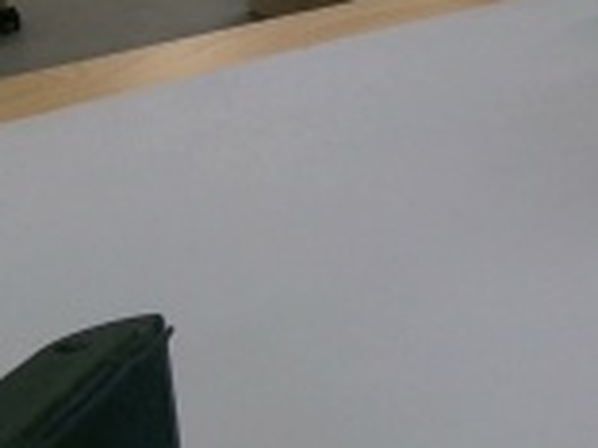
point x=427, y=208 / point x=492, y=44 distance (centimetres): 17.8
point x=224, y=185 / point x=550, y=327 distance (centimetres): 14.8
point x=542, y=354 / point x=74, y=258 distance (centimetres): 16.6
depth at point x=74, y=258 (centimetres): 31.3
